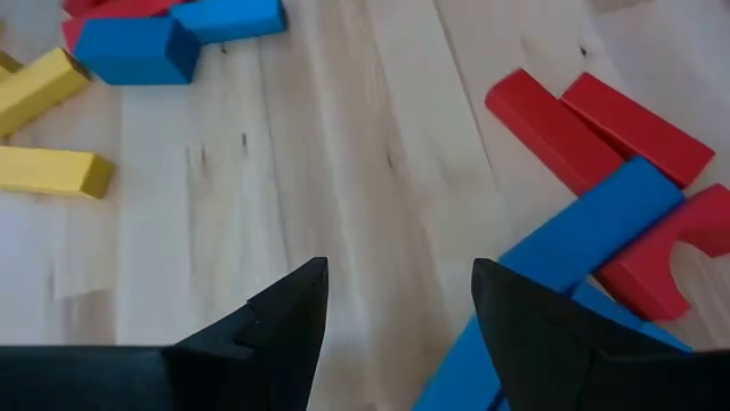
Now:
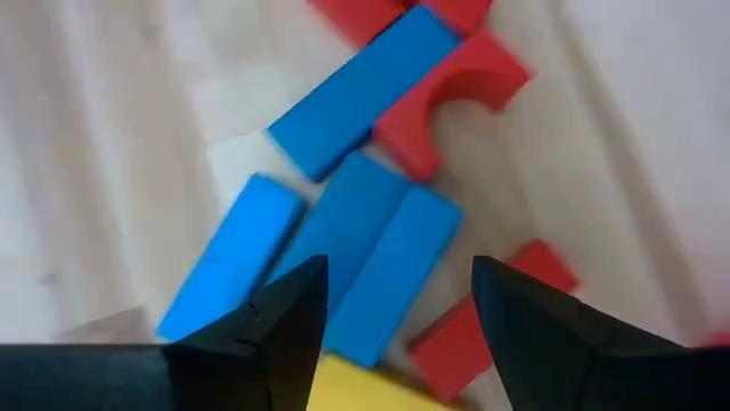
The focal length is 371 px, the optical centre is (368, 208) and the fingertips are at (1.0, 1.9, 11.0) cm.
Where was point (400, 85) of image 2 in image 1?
[628, 228]
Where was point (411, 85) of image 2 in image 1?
[639, 229]
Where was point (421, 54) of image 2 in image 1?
[647, 201]
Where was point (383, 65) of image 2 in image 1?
[610, 209]
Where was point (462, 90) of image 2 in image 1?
[688, 236]
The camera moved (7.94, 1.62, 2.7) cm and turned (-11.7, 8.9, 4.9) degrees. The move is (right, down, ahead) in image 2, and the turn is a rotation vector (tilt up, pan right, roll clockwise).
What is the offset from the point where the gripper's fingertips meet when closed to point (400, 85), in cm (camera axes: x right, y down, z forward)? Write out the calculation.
In image 1: (628, 228)
Lens distortion: small
With the camera's turn undone = (628, 228) rotated by (11.7, -8.9, -4.9) degrees = (551, 135)
Disparity in x = 551 − 400 = 151 px
Pixels from centre = 551 − 368 = 183 px
Depth = (focal length × move right − pixels from centre × move ahead) ÷ disparity = (371 × 7.94 − 183 × 2.7) ÷ 151 = (2945.74 − 494.1) ÷ 151 = 2451.64 ÷ 151 = 16.2 cm
Right of the camera = (x − centre x) × depth ÷ focal length = (400 − 368) × 16.2 ÷ 371 = 1.4 cm
Down from the camera = (y − centre y) × depth ÷ focal length = (85 − 208) × 16.2 ÷ 371 = -5.4 cm
From the fingertips = (right, down, depth) − fingertips = (1.4, -5.4, 16.2) − (1.0, 1.9, 11.0) = (0.4, -7.3, 5.2) cm
Is that point where the fingertips would close? no
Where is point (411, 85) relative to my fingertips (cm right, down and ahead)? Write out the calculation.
In image 1: (639, 229)
Lens distortion: small
With the camera's turn undone = (639, 229) rotated by (11.7, -8.9, -4.9) degrees = (560, 135)
Disparity in x = 560 − 411 = 149 px
Pixels from centre = 560 − 368 = 192 px
Depth = (focal length × move right − pixels from centre × move ahead) ÷ disparity = (371 × 7.94 − 192 × 2.7) ÷ 149 = (2945.74 − 518.4) ÷ 149 = 2427.34 ÷ 149 = 16.3 cm
Right of the camera = (x − centre x) × depth ÷ focal length = (411 − 368) × 16.3 ÷ 371 = 1.9 cm
Down from the camera = (y − centre y) × depth ÷ focal length = (85 − 208) × 16.3 ÷ 371 = -5.4 cm
From the fingertips = (right, down, depth) − fingertips = (1.9, -5.4, 16.3) − (1.0, 1.9, 11.0) = (0.9, -7.3, 5.3) cm
Is that point where the fingertips would close? no
